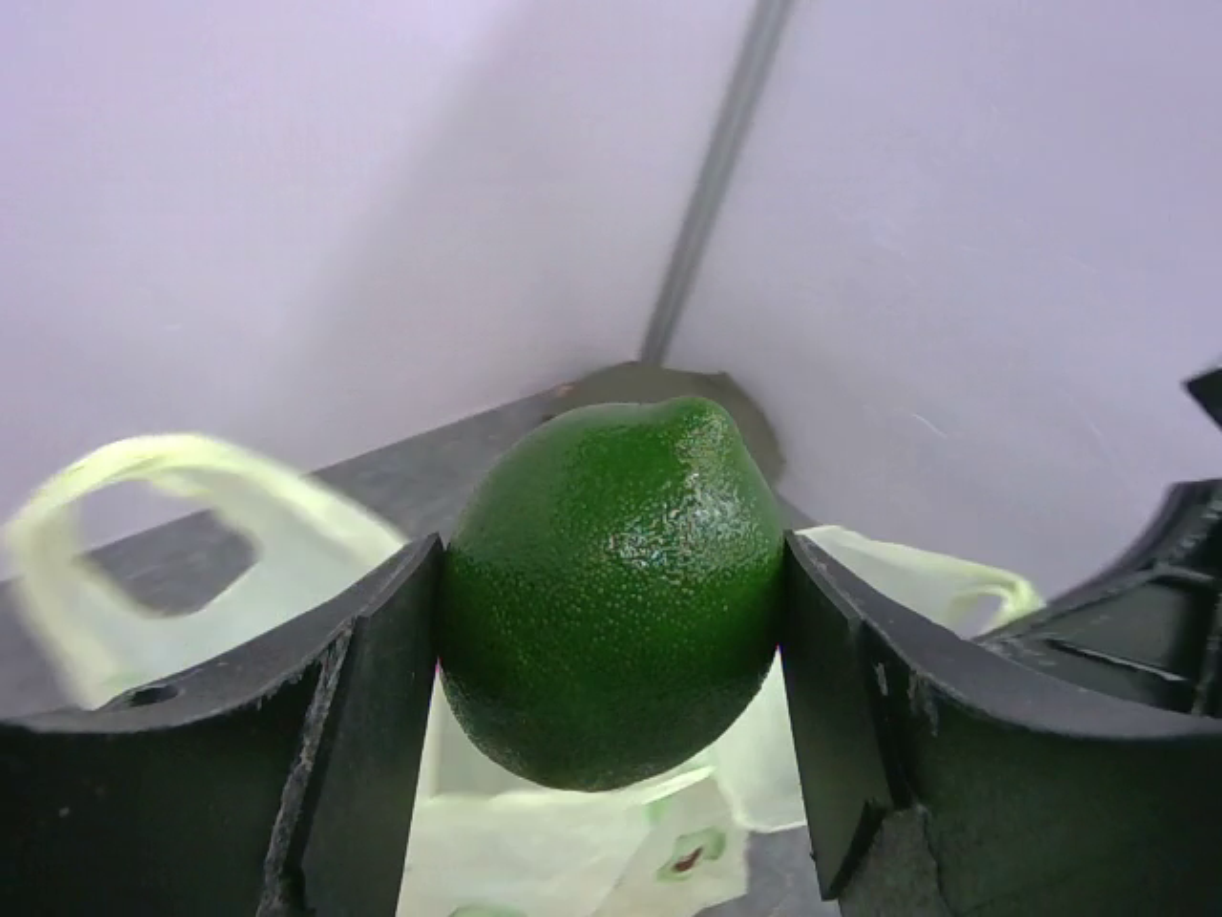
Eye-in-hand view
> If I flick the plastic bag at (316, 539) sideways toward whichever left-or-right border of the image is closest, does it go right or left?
left
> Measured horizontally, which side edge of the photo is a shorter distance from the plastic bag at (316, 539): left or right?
left
